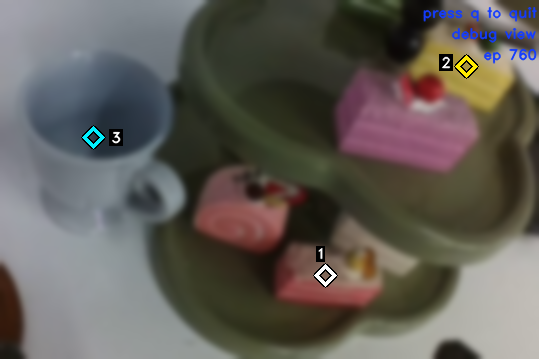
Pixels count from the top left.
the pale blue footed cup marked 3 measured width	8cm
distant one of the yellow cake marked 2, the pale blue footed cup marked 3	The pale blue footed cup
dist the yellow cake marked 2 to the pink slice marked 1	16cm
